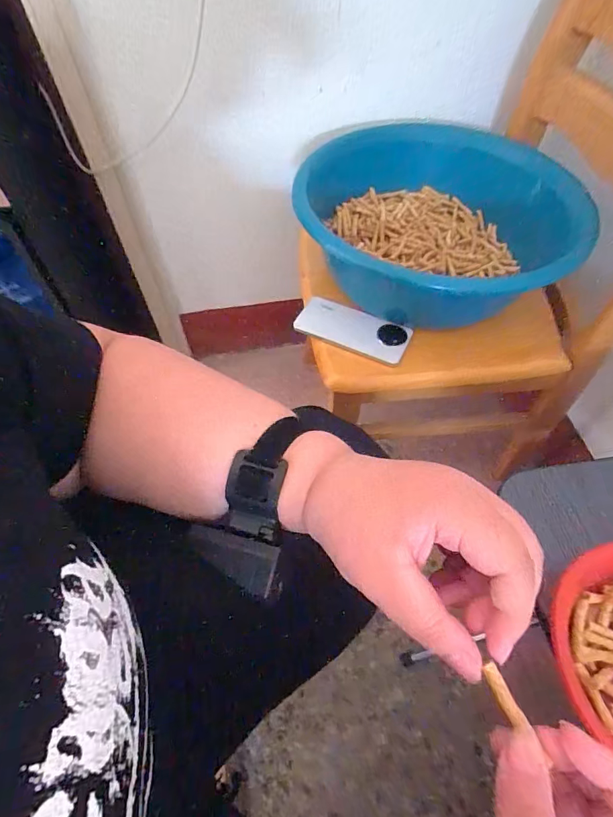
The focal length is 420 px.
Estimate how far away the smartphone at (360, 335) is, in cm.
61.2
